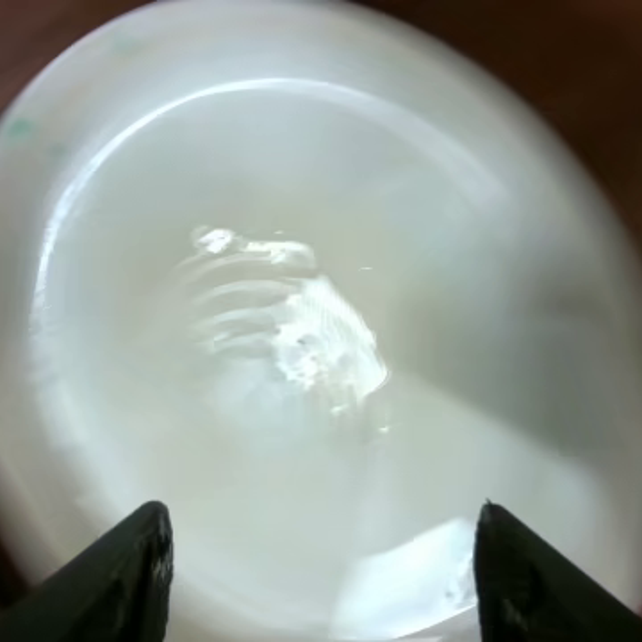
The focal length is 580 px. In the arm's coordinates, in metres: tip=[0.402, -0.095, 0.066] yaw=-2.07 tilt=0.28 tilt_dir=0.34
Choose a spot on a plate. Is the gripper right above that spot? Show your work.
Plate: pixel (312, 321)
Going straight down, the gripper lands at: (375, 390)
Offset right in the image ~ -0.018 m
Offset up in the image ~ 0.018 m
Image right, in the arm's axes = (cos(yaw), sin(yaw)) = (cos(-2.07), sin(-2.07)) = (-0.479, -0.878)
Image up, in the arm's axes = (-sin(yaw), cos(yaw)) = (0.878, -0.479)
Move = offset right * image right + offset up * image up = -0.018 * (-0.479, -0.878) + 0.018 * (0.878, -0.479) = (0.024, 0.007) m
New position = tip + move = (0.402, -0.095) + (0.024, 0.007) = (0.426, -0.088) m
Length of the move = sqrt(0.024**2 + 0.007**2) = 0.025 m
Lined up (within 0.02 m)? 0.025 >= 0.02, so no
